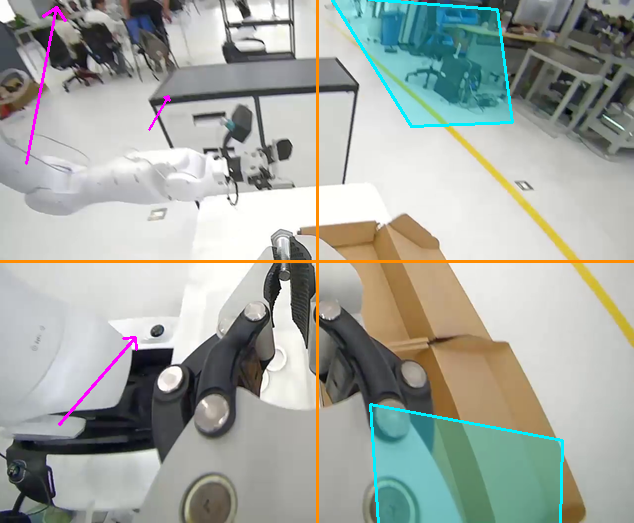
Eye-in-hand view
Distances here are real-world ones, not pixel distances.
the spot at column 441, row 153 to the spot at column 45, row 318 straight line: 2.7 meters.
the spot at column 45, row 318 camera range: 0.4 meters.
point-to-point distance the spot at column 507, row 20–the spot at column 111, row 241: 4.9 meters.
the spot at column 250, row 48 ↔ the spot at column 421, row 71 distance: 2.4 meters.
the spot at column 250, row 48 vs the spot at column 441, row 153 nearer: The spot at column 441, row 153.
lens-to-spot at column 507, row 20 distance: 2.6 meters.
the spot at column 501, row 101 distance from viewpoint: 3.0 meters.
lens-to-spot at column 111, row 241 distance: 1.6 meters.
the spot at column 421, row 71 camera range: 3.2 meters.
